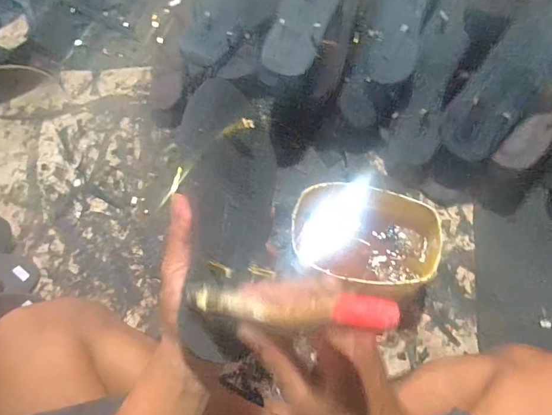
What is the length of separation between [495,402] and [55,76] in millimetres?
905

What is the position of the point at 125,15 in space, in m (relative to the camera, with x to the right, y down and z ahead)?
(-0.328, -0.421, 0.870)

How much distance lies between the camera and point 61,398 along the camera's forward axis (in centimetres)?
40.5

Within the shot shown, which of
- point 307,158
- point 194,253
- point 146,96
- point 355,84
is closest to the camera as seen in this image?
point 194,253

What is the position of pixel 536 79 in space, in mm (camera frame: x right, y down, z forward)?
(336, -166, 507)

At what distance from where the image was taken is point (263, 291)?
272 millimetres

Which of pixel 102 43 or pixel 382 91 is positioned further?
pixel 102 43

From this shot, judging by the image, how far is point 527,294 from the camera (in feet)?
1.968

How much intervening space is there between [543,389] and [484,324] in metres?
0.223

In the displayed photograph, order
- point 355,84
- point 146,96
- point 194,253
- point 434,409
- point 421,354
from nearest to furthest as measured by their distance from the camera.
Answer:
point 194,253
point 434,409
point 421,354
point 355,84
point 146,96

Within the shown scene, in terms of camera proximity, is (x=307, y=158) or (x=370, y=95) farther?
(x=307, y=158)

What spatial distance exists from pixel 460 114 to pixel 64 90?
0.727 meters

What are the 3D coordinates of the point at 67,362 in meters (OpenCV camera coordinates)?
(-0.214, 0.158, 0.415)

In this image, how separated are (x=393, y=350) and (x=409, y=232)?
0.556ft

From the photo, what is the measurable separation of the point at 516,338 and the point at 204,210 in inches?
20.41

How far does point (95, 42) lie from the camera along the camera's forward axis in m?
0.847

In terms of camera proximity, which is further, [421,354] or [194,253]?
[421,354]

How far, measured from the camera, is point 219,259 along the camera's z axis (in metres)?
0.328

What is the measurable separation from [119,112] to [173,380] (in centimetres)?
58.3

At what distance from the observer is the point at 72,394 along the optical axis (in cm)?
41.1

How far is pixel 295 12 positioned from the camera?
1.878ft

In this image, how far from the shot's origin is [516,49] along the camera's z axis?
51.3 centimetres

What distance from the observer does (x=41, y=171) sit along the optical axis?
71.4cm
